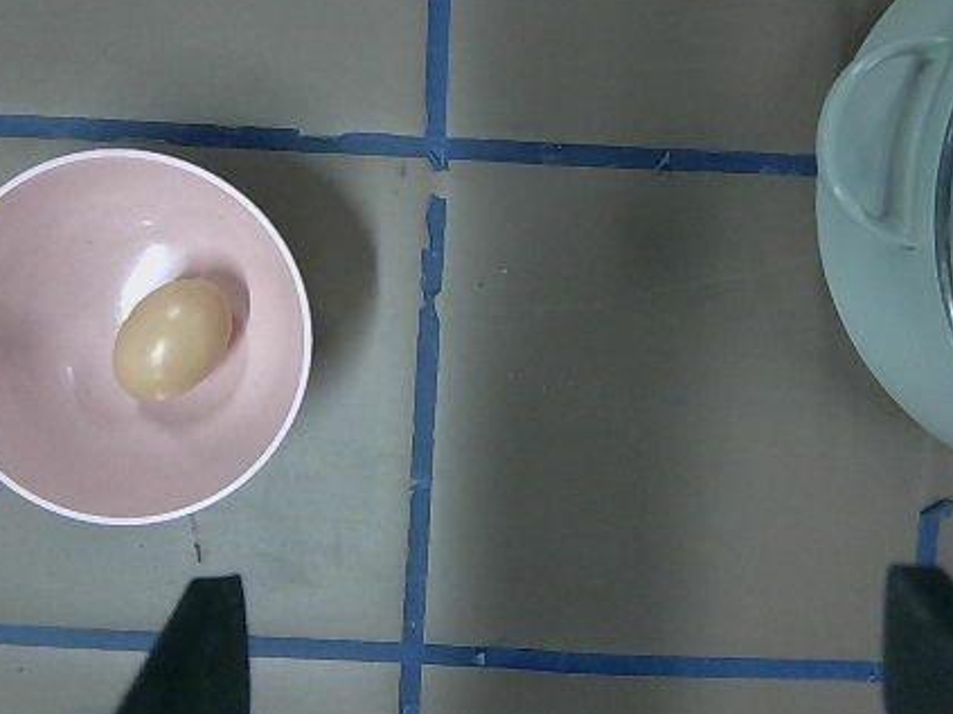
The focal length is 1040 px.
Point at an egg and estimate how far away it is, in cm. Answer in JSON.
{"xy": [174, 336], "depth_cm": 44.2}
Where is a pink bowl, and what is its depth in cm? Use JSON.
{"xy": [1, 429], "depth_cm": 42.9}
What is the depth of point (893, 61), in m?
0.374
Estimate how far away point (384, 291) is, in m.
0.479
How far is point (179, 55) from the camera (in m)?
0.469
